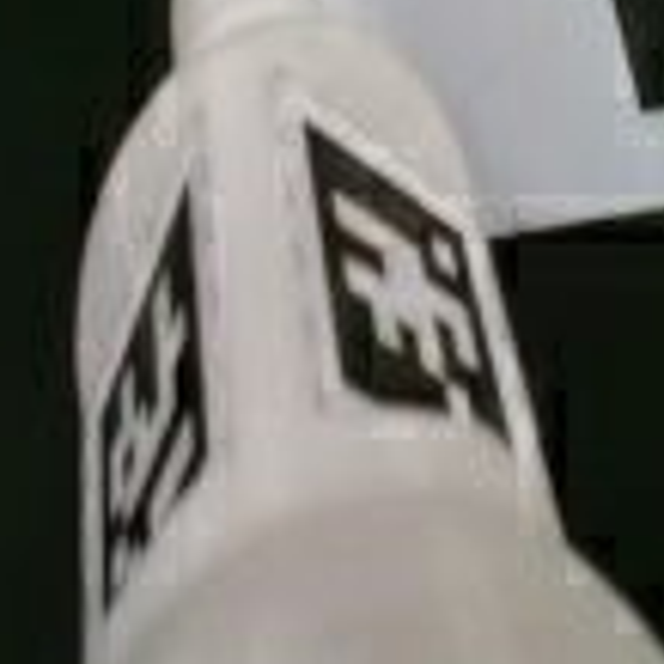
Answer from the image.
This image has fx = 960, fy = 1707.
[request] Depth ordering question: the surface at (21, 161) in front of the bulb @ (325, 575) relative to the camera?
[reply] No
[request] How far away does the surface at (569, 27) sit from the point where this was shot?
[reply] 15.5 centimeters
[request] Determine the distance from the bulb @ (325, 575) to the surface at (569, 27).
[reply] 10.7 centimeters
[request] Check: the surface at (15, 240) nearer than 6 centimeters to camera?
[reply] No
